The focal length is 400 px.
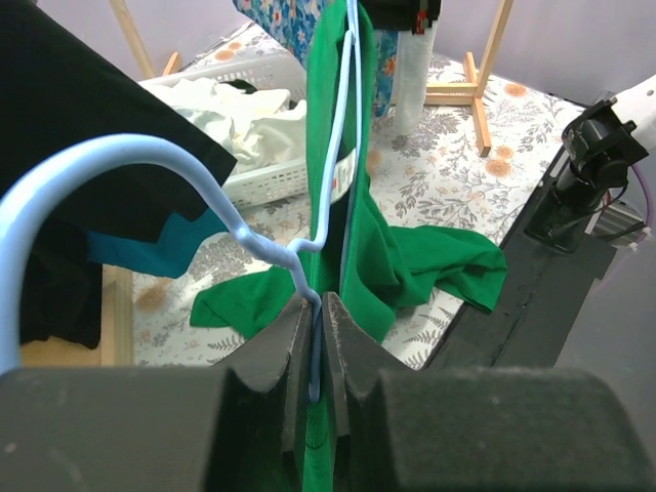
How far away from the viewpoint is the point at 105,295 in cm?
48.8

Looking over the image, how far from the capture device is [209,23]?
875mm

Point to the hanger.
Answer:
(144, 154)

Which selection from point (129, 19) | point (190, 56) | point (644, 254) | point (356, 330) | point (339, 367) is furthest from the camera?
point (190, 56)

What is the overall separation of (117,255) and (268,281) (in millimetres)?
180

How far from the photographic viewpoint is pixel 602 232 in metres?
0.57

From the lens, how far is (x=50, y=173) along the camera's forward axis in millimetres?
61

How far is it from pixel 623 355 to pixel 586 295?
0.08m

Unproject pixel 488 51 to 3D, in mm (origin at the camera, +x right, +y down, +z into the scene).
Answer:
(272, -320, 644)

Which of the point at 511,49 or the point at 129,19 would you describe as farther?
the point at 511,49

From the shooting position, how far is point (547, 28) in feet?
2.37

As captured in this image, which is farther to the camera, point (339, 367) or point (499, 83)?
point (499, 83)

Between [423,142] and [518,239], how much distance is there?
0.752ft

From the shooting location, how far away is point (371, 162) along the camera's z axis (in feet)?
2.18

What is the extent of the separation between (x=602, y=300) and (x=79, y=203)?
0.60 meters

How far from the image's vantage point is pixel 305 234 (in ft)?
1.93

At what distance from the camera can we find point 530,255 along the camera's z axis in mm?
560

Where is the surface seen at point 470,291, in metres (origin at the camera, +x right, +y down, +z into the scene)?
(0.194, 0.054, 0.515)
